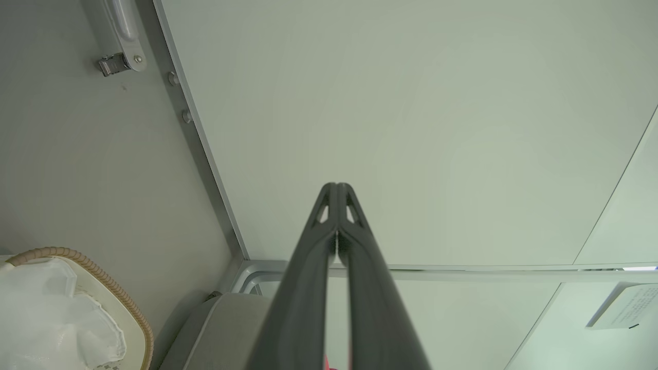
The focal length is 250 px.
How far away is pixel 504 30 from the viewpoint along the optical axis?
1.440ft

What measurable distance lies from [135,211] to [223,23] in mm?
426

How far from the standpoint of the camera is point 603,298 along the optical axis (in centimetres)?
78.8

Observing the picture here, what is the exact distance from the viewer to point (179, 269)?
24.90 inches

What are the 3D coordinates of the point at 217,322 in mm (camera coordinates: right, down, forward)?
(-260, 339, 579)

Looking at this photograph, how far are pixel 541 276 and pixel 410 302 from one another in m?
0.413

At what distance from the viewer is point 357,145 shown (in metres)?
0.612

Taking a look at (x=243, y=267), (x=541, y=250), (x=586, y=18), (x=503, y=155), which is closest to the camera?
(x=586, y=18)

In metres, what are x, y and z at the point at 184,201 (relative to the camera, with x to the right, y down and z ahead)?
(-0.382, 0.063, 0.664)

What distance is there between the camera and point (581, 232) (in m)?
0.654

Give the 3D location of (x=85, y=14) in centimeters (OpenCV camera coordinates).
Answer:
(-42.1, -28.2, 40.7)

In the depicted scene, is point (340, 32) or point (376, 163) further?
point (376, 163)

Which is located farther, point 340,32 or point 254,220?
point 254,220

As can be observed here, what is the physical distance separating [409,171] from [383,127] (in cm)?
13.6

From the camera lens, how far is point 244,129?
621 mm

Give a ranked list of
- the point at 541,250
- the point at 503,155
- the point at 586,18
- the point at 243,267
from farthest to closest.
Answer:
1. the point at 243,267
2. the point at 541,250
3. the point at 503,155
4. the point at 586,18

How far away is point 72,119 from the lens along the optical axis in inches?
15.60

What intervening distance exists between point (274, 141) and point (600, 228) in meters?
0.888

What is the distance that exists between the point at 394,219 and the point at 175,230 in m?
0.580

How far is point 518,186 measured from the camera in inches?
23.78

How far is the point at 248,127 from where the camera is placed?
617 mm

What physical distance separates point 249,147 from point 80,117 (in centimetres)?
32.4

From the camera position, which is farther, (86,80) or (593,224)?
(593,224)
